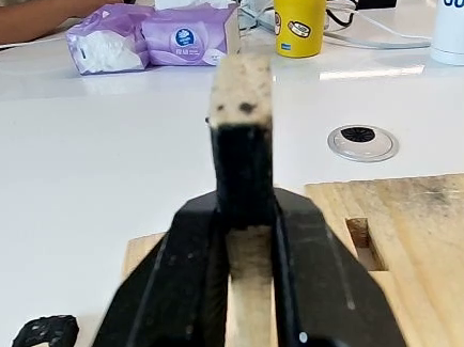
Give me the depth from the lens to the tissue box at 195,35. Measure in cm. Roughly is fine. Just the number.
44
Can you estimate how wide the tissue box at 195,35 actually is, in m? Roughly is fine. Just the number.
0.07
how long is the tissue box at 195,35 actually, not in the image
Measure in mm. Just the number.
134
